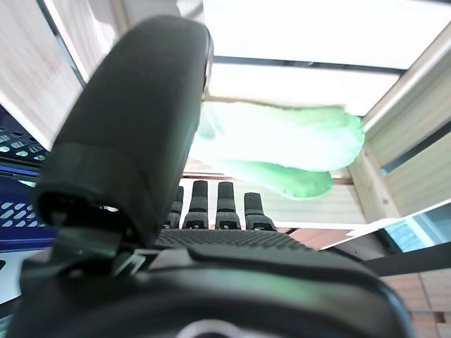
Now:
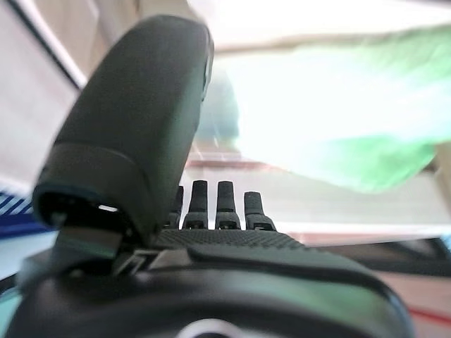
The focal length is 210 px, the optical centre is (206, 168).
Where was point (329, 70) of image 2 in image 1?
[255, 118]
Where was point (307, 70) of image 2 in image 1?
[242, 117]
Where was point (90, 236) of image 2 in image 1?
on the gripper
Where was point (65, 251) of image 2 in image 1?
on the gripper
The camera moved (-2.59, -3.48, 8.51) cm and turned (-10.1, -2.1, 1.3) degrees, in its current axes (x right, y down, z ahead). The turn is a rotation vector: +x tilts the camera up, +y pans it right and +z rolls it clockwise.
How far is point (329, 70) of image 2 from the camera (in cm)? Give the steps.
In image 1: (255, 118)
Lens distortion: small
With the camera's turn undone = (255, 118) rotated by (10.1, 2.1, -1.3) degrees = (265, 75)
Parallax in x = 265 − 329 = -64 px
Pixels from centre = 265 − 206 = 59 px
Depth = (focal length × move right − pixels from centre × move ahead) / parallax = (210 × (-2.59) − 59 × 8.51) / (-64) = (-543.9 − 502.09) / (-64) = -1045.99 / (-64) = 16.3 cm
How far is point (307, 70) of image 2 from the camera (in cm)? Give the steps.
In image 1: (242, 117)
Lens distortion: small
With the camera's turn undone = (242, 117) rotated by (10.1, 2.1, -1.3) degrees = (251, 74)
Parallax in x = 251 − 307 = -56 px
Pixels from centre = 251 − 206 = 45 px
Depth = (focal length × move right − pixels from centre × move ahead) / parallax = (210 × (-2.59) − 45 × 8.51) / (-56) = (-543.9 − 382.95) / (-56) = -926.85 / (-56) = 16.6 cm
